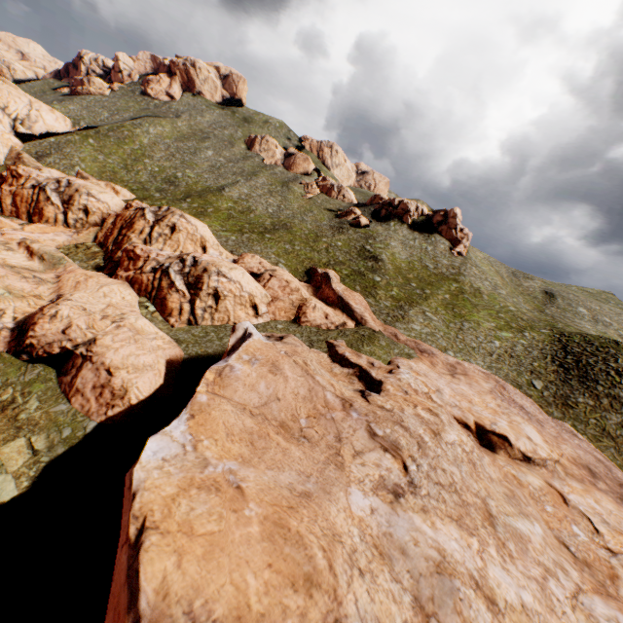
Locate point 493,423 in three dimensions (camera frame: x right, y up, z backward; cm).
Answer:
(1527, -946, -2620)

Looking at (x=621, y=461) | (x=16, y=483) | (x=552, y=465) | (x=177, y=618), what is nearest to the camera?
(x=177, y=618)

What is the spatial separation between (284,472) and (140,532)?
6.75 meters

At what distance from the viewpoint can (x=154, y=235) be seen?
146 feet

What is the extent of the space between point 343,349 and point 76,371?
2396 cm

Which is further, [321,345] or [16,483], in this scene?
[321,345]

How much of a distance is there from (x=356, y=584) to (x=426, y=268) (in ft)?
188

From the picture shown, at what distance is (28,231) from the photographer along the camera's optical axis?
45031mm

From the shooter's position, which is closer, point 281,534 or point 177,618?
point 177,618

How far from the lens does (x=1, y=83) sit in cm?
6500

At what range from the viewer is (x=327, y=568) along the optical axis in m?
11.1

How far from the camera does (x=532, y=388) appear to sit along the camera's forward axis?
3662 cm

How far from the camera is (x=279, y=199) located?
7931cm

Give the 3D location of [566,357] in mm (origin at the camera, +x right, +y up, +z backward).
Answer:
(33428, -6072, -40906)

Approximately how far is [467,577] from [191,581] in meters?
11.6

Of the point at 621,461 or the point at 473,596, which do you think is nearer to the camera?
the point at 473,596

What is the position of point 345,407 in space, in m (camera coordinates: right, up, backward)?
(2.31, -6.58, -21.39)

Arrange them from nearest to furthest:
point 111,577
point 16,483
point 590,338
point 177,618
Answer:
point 177,618 < point 111,577 < point 16,483 < point 590,338

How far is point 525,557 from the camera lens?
16234mm

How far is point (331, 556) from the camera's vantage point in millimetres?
11500

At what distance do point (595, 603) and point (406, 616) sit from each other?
1183 centimetres

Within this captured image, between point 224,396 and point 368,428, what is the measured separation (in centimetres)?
938

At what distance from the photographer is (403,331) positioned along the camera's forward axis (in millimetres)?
41000
